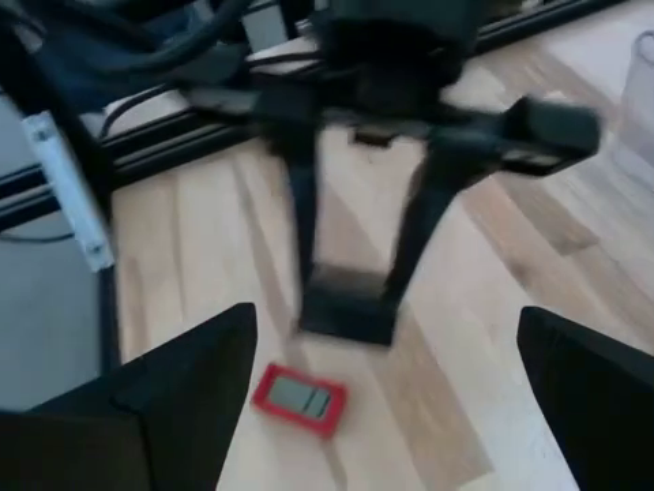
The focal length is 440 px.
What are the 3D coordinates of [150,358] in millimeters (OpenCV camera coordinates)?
(-30, 19, 76)

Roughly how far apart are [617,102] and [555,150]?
0.347 m

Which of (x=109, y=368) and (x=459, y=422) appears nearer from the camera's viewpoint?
(x=459, y=422)

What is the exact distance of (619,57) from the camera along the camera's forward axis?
0.486 m

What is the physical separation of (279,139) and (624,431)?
150 millimetres

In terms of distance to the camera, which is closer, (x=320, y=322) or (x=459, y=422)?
(x=320, y=322)

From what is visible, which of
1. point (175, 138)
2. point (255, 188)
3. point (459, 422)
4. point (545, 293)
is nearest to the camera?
point (459, 422)

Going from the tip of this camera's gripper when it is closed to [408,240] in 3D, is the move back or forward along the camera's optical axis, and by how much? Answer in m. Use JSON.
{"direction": "forward", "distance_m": 0.076}

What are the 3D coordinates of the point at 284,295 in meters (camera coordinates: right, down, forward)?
(-0.036, 0.043, 0.384)

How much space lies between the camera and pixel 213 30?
0.569ft

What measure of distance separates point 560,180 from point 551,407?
36.6 cm

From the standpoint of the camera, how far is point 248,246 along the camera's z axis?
16.77 inches

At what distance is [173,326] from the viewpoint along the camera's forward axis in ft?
1.268

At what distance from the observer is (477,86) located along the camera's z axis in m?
0.503

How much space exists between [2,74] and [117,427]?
450 millimetres

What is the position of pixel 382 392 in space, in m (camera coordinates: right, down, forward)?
(0.040, 0.106, 0.317)

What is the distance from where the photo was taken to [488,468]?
0.275 m

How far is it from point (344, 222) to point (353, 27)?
0.860ft

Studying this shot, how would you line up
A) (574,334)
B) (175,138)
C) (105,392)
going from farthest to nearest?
1. (175,138)
2. (574,334)
3. (105,392)

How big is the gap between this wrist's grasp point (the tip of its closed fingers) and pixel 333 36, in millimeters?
119

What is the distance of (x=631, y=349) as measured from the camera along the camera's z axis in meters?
0.077

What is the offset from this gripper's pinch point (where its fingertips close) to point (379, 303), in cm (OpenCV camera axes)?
(0.2, 0.1, 4.2)

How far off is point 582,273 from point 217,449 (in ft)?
1.118

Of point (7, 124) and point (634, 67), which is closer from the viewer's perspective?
point (634, 67)

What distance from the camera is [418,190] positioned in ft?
0.606

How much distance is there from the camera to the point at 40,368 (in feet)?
4.681

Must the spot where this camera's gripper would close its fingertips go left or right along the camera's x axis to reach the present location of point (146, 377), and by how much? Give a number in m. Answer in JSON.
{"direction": "left", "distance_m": 0.043}
